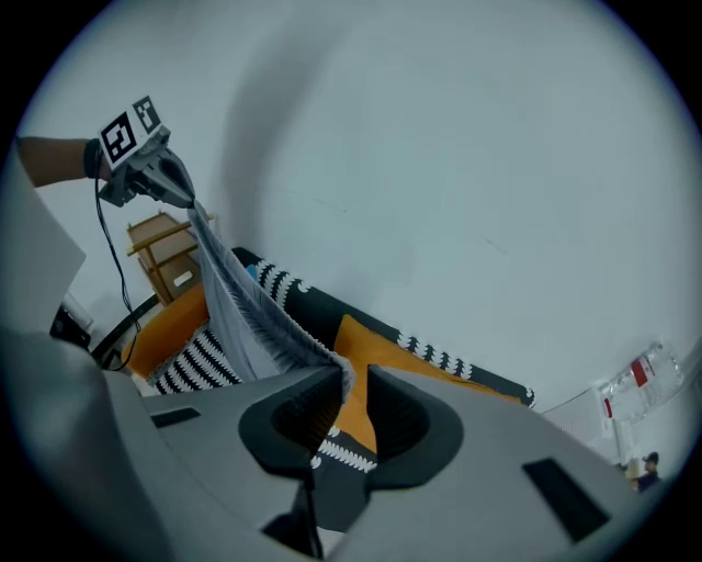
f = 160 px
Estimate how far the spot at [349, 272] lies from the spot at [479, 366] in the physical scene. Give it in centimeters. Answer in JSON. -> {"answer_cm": 63.1}
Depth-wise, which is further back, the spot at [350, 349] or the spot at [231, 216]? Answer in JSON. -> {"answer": "spot at [231, 216]"}
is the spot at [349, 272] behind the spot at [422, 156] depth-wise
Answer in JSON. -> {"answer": true}
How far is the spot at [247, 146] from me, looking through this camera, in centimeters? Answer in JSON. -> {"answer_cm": 41.3}
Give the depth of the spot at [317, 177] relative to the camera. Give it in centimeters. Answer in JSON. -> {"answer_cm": 40.4}
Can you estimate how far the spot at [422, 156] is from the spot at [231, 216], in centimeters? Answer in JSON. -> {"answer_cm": 75.6}
